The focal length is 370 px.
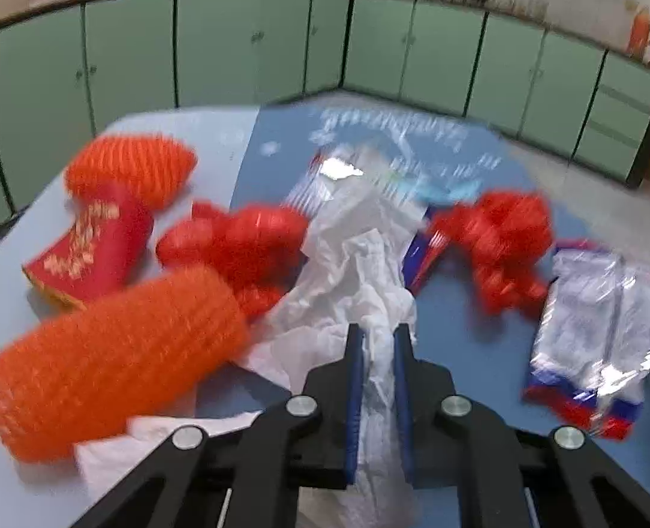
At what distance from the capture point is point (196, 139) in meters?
0.390

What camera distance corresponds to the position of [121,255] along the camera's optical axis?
192 millimetres

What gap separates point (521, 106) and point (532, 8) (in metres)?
0.656

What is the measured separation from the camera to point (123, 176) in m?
0.250

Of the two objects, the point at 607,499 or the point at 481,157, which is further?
the point at 481,157

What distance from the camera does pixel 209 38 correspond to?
145.3 cm

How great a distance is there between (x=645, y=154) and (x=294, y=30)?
222.5cm

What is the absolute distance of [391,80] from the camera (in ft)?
7.444

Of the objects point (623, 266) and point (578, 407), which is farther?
point (623, 266)

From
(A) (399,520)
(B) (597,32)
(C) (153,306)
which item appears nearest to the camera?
(A) (399,520)

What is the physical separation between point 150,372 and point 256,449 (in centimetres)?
8.6

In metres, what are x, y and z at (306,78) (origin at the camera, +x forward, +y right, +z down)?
(2.172, -0.153, -1.186)

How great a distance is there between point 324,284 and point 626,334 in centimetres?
16.9

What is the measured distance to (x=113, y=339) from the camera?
128mm

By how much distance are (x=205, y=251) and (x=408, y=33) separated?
2.414m

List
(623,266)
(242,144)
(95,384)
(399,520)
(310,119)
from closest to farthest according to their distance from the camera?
1. (399,520)
2. (95,384)
3. (623,266)
4. (242,144)
5. (310,119)

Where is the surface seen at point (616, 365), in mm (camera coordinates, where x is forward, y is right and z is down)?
(146, 153, 58)

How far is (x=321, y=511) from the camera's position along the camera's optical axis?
0.098 m

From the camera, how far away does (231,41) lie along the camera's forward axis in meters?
1.565

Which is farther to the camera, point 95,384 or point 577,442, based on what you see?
point 95,384

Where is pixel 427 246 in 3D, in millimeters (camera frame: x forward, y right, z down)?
(232, 66, -11)

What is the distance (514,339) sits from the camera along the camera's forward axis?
0.191 metres

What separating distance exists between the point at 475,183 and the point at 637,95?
2030 millimetres
